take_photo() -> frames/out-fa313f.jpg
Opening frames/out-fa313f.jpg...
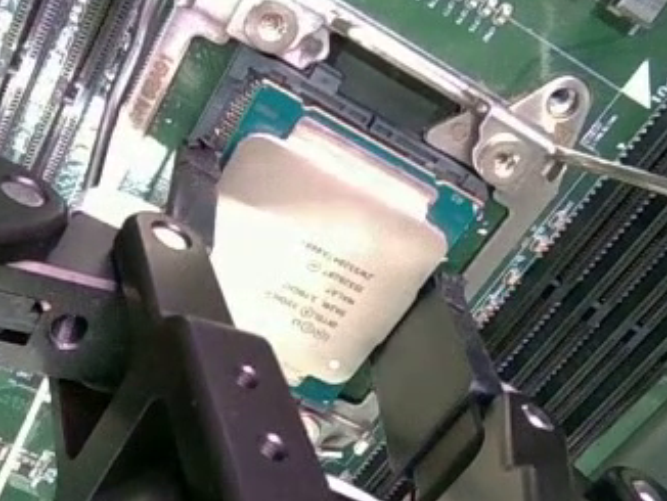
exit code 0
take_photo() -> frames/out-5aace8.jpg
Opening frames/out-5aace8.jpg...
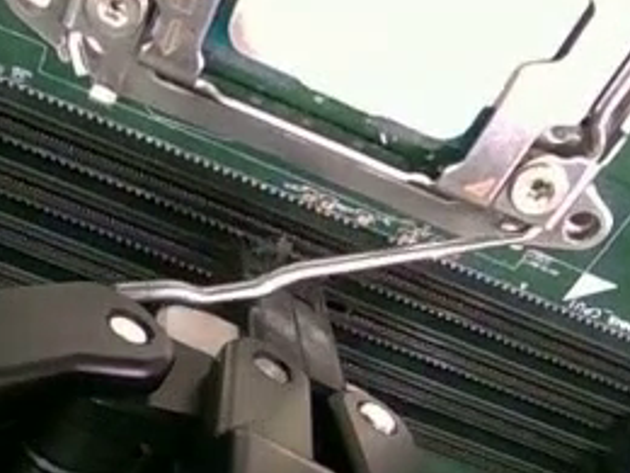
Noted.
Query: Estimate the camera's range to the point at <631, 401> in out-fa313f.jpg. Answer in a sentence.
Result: In camera coordinates, the point at <631, 401> in out-fa313f.jpg has a depth of 17.7 centimeters.
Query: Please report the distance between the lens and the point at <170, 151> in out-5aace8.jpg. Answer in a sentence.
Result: In camera coordinates, the point at <170, 151> in out-5aace8.jpg has a depth of 15.6 centimeters.
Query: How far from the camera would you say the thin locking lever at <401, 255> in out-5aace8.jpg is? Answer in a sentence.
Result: Seen from the camera, the thin locking lever at <401, 255> in out-5aace8.jpg lies at a depth of 16.1 centimeters.
